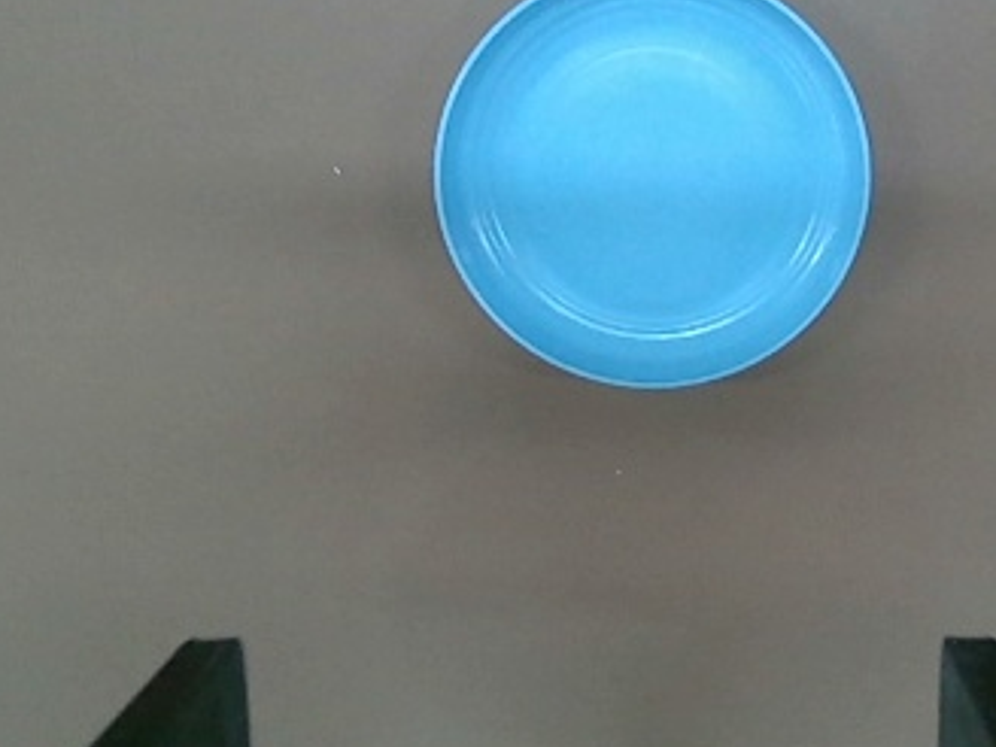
[INFO] required vertical fingertip shift to the blue plate at (x=651, y=162), wrist frame (inches): up: 2.2
[INFO] the blue plate at (x=651, y=162) distance along gripper axis (inches): 15.5
